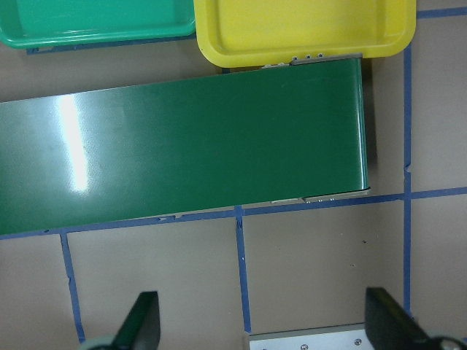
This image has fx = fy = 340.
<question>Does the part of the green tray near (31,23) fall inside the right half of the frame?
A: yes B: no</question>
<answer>B: no</answer>
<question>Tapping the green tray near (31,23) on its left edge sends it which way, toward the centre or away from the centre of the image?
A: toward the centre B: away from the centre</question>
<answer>A: toward the centre</answer>
